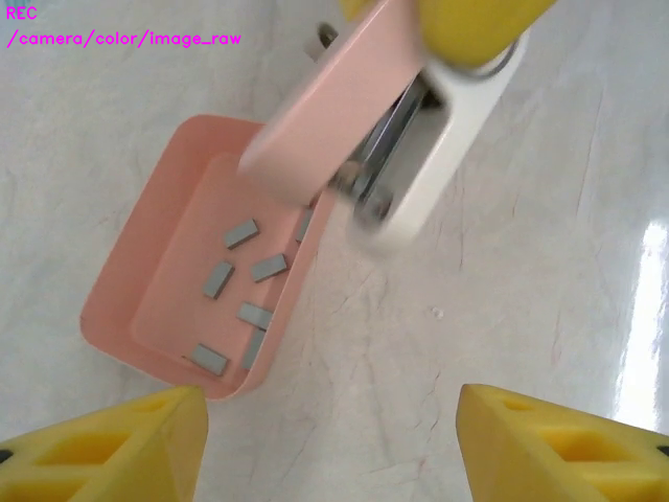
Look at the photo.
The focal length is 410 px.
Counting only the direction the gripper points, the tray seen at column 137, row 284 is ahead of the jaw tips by 19.6 cm.
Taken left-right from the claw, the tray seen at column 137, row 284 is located 14.3 cm to the left.
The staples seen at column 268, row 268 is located 20.6 cm from the end effector's fingertips.
